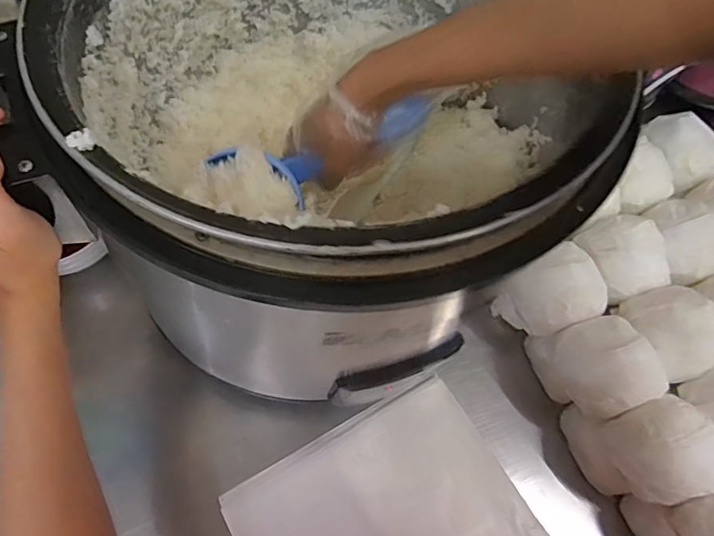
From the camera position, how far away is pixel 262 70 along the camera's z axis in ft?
1.633

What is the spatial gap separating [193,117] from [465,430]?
0.416 m

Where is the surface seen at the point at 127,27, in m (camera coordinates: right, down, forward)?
(-0.177, -0.185, 0.354)

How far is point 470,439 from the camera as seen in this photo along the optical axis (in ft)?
1.628

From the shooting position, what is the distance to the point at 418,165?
16.14 inches

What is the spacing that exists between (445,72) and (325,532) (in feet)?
1.269

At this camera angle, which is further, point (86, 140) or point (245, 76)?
point (245, 76)

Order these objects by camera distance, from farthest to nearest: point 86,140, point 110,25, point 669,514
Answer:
point 669,514 → point 110,25 → point 86,140

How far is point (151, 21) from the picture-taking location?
1.236 ft

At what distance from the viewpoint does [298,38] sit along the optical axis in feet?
1.615

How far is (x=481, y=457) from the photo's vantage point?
490 mm

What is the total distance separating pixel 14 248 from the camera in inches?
8.75

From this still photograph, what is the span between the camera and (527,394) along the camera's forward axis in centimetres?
53.5

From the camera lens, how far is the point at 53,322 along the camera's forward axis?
252 millimetres

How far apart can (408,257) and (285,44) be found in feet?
1.158

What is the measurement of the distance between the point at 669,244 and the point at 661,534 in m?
0.274

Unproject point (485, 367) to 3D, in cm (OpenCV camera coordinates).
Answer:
(13.5, 10.7, 53.9)

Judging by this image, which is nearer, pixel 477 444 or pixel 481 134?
pixel 481 134

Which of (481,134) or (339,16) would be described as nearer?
(481,134)

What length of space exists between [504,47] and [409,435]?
0.353 metres

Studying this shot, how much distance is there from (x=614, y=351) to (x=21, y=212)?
472 millimetres

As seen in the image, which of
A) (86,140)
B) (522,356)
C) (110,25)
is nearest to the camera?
(86,140)

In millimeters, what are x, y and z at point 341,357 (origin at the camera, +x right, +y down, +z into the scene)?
(-17, 88, 474)
